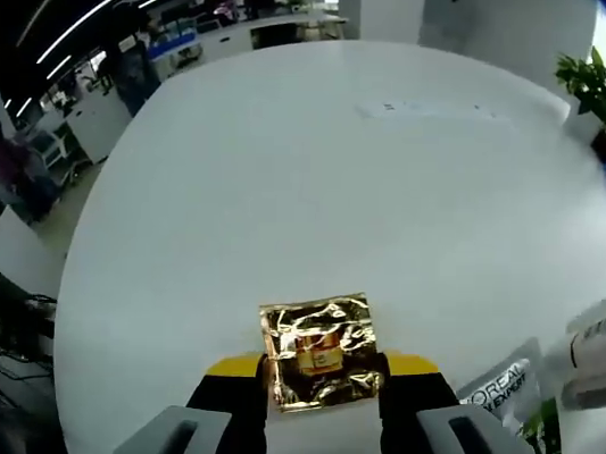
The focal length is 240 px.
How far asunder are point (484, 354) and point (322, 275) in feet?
0.441

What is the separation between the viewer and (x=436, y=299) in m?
0.144

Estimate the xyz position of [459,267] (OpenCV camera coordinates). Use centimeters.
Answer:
(12.1, 2.8, 15.5)

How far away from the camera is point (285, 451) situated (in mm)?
96

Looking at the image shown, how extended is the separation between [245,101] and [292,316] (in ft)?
1.138

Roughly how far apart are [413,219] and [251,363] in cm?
16.2

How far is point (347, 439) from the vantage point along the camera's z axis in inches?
3.86

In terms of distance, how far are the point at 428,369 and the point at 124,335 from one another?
21.6 cm

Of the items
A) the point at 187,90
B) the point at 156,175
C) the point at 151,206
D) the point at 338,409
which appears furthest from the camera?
the point at 187,90

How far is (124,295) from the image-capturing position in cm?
16.7

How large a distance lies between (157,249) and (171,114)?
1.059 feet

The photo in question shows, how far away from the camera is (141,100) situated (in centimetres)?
140.4

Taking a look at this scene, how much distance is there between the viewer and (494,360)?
0.109m

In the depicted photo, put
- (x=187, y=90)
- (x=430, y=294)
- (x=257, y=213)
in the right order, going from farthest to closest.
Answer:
(x=187, y=90), (x=257, y=213), (x=430, y=294)

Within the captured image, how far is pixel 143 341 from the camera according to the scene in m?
0.143

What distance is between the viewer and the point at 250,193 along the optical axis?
216mm

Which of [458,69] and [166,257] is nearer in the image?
[166,257]

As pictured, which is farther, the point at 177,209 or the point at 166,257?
the point at 177,209

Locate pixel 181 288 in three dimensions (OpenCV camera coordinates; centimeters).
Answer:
(-9.6, 4.6, 16.7)

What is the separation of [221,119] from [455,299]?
357mm

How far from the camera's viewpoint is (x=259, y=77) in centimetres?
41.6

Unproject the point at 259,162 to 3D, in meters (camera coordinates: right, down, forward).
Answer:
(-0.045, -0.067, 0.241)

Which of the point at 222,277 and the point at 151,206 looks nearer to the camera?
the point at 222,277
